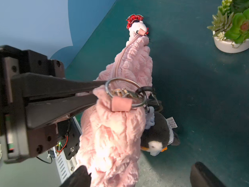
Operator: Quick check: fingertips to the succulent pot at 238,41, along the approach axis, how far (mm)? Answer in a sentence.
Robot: The approach depth from the fingertips to the succulent pot at 238,41 is about 202 mm.
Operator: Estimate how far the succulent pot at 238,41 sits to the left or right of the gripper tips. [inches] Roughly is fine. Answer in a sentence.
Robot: Relative to the jaws, the side-to-side position of the succulent pot at 238,41 is 7 in to the right.
